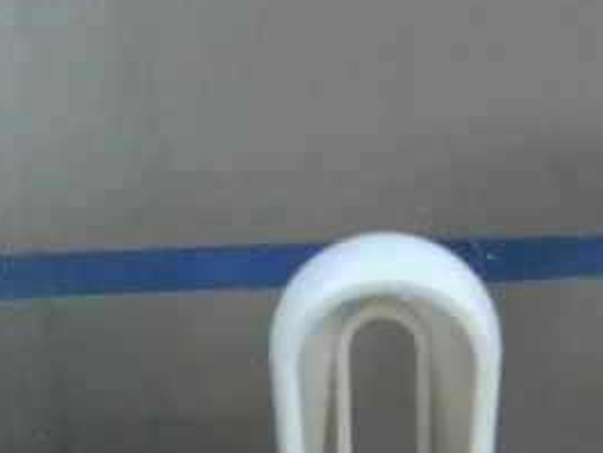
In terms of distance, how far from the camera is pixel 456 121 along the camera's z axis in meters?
0.23

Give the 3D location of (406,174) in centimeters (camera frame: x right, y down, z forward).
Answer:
(2.3, -1.1, 23.0)

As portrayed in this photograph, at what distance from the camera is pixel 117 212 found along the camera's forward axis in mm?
235

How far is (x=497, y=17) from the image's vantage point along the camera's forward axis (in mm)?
225

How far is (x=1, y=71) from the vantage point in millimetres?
233

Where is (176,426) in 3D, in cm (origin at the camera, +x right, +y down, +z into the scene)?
(-2.9, 4.6, 23.9)

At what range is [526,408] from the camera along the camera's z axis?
234 millimetres

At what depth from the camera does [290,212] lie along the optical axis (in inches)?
9.14

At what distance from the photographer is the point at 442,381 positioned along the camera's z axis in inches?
8.98

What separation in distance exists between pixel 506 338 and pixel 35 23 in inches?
4.85

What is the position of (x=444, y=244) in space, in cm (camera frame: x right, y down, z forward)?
(3.1, 0.4, 23.0)

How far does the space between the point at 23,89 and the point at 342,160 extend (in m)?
0.07

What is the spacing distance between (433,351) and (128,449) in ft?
0.24

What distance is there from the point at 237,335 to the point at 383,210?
1.70 inches

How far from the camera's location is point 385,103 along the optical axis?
228 mm

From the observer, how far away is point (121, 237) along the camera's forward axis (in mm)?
235

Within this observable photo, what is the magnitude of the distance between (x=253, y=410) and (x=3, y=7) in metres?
0.10

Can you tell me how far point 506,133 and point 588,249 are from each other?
1.23 inches
